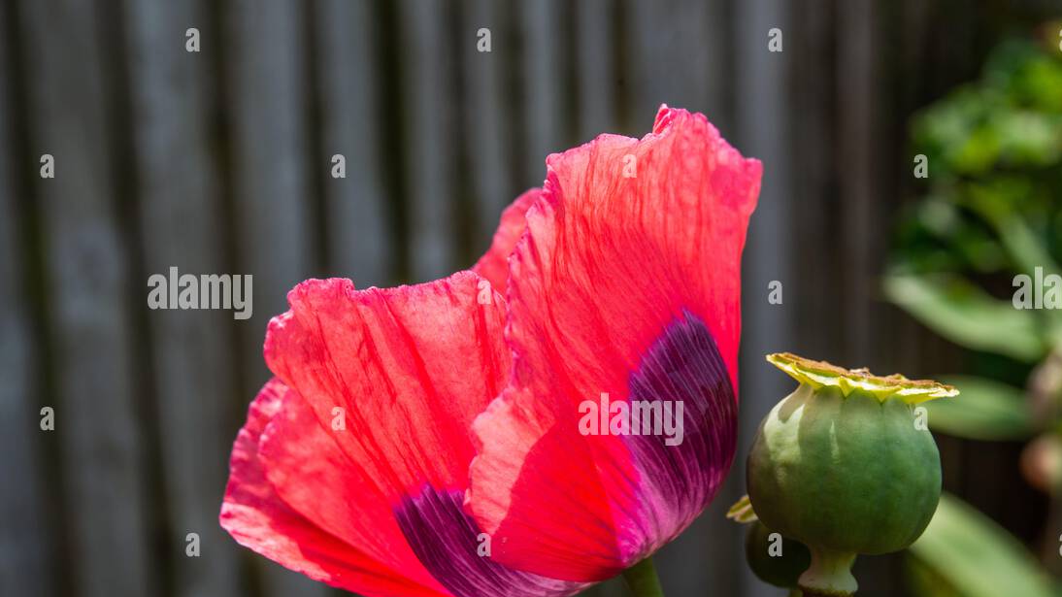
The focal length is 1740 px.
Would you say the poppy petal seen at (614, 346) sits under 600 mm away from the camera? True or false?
true
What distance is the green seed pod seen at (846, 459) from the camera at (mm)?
311 mm
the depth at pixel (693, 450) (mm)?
333 mm
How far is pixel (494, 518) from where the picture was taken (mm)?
320 mm
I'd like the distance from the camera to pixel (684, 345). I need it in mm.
335 mm
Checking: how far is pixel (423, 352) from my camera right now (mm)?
331 mm
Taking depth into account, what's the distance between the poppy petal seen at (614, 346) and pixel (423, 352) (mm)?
36 mm
